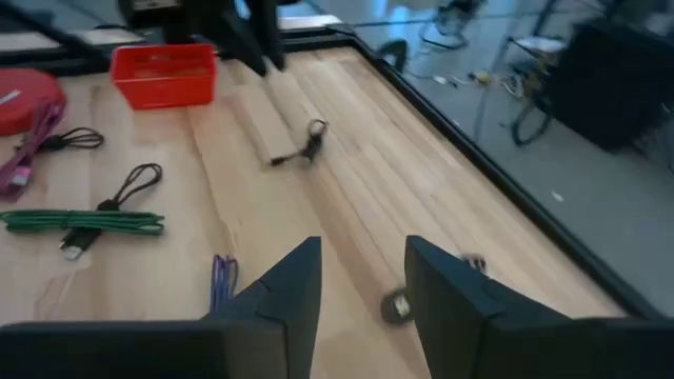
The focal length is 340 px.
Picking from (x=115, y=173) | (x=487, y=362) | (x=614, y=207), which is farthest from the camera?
(x=614, y=207)

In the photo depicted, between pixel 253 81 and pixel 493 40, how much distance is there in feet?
10.621

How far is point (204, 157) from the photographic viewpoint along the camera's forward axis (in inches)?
18.96

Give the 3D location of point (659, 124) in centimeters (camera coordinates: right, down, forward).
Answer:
(205.3, -42.1, 213.2)

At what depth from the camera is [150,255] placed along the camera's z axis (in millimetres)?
368

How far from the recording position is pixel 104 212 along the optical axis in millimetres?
378

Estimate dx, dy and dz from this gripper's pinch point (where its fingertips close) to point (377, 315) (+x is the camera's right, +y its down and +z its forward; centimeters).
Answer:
(3.4, 10.9, 24.0)

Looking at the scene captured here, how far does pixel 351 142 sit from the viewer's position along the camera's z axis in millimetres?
541

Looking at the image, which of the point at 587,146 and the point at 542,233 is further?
the point at 587,146

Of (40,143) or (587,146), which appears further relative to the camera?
(587,146)

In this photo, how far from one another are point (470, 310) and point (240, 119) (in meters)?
0.533

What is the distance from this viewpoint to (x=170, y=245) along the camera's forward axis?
37.9 centimetres

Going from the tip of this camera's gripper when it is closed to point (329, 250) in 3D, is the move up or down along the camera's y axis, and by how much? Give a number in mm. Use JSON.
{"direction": "down", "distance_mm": 50}

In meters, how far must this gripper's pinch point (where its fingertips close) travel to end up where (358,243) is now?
0.304

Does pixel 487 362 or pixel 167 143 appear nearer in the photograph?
pixel 487 362

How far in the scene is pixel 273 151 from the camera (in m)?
0.507

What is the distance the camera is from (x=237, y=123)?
0.540 metres

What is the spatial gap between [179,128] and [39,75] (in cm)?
23.7

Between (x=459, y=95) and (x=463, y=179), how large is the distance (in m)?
2.109

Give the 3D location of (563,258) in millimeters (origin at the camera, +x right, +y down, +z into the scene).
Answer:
(291, 85, 428)

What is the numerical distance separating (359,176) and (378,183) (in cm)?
2.9

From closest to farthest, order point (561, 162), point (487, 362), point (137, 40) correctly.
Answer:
point (487, 362)
point (137, 40)
point (561, 162)

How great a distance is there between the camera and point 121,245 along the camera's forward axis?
37.1cm

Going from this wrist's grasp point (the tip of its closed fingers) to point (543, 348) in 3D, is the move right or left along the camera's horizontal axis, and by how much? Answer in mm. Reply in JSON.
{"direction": "right", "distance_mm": 19}

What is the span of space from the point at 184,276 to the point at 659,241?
2.140 meters

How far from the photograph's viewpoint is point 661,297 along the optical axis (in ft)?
4.631

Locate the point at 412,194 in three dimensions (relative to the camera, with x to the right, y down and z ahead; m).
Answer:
(0.109, 0.004, 0.476)
